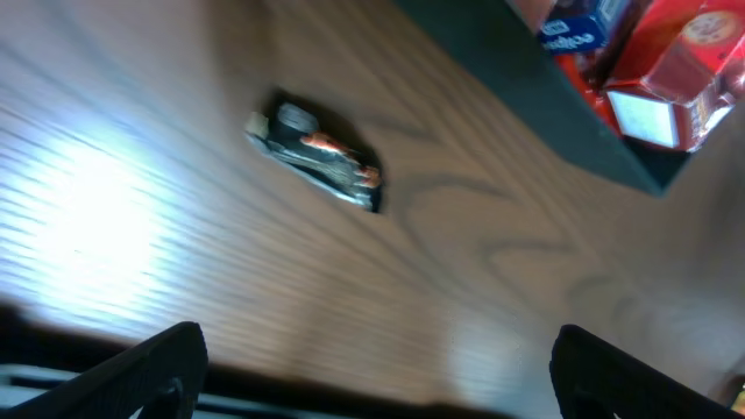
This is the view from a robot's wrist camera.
**Is the red biscuit pack at (x=673, y=86) positioned to the left or right of the gripper in this frame?**
right

**Along the gripper frame's vertical axis, how far is the red biscuit pack at (x=673, y=86) from where the gripper points in mm?**
up 45 mm

**Distance of the red biscuit pack at (x=673, y=86) from the lens in mm?**
about 191 mm

